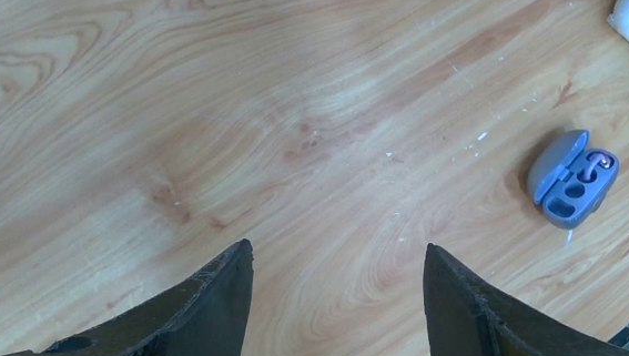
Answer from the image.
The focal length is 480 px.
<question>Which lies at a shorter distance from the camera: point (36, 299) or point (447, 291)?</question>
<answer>point (447, 291)</answer>
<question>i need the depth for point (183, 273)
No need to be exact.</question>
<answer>0.29 meters</answer>
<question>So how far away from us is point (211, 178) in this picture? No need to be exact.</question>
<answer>0.29 meters</answer>
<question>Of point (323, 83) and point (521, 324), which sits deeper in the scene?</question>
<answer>point (323, 83)</answer>
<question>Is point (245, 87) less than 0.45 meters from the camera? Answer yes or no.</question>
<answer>yes</answer>
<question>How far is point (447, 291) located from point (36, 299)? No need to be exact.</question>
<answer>0.25 meters</answer>
